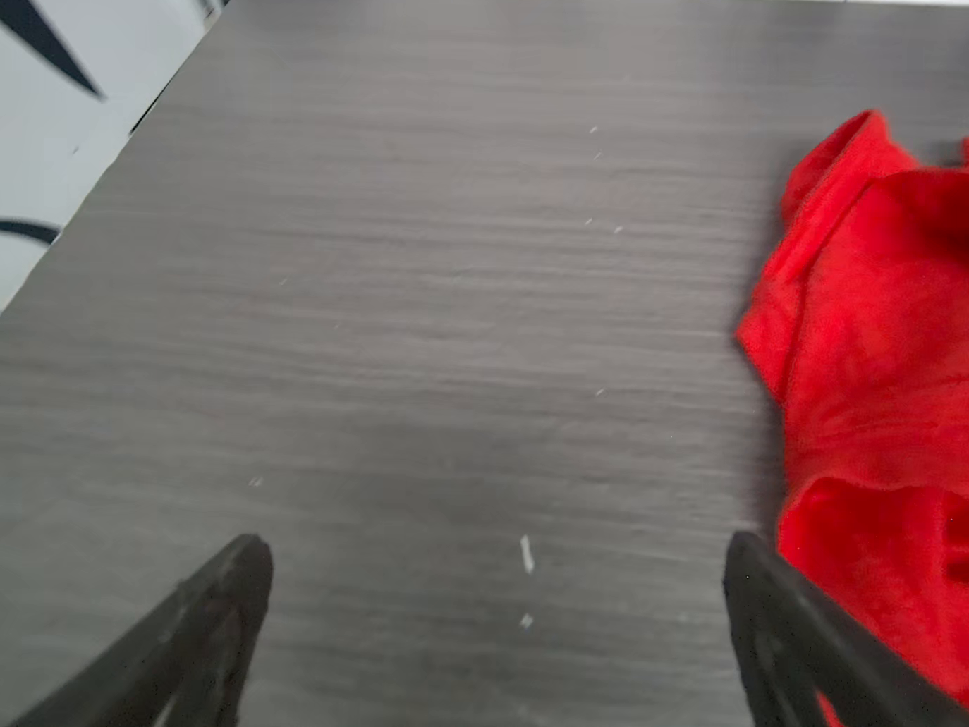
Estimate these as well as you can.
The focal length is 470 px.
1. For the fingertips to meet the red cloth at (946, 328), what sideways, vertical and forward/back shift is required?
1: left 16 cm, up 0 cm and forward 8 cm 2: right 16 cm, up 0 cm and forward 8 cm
2
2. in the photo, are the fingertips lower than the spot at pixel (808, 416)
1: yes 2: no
1
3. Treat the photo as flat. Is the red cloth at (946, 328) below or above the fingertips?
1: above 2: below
1
